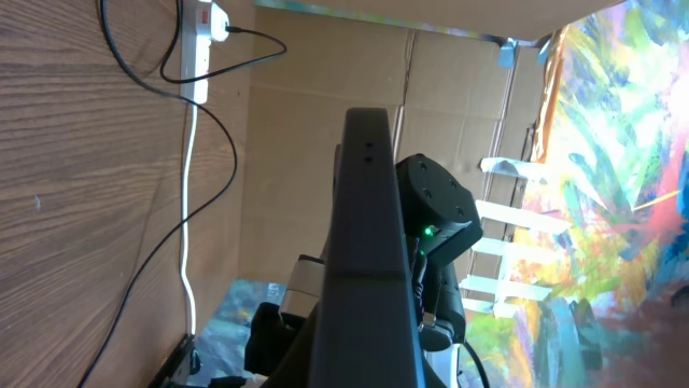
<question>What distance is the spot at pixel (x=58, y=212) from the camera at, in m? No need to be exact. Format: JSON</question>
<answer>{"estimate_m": 0.33}</answer>
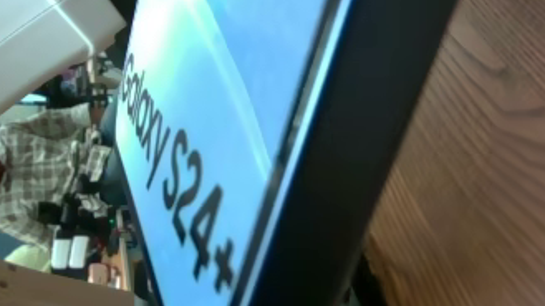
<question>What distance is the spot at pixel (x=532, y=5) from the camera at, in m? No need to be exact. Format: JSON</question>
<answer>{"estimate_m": 0.37}</answer>
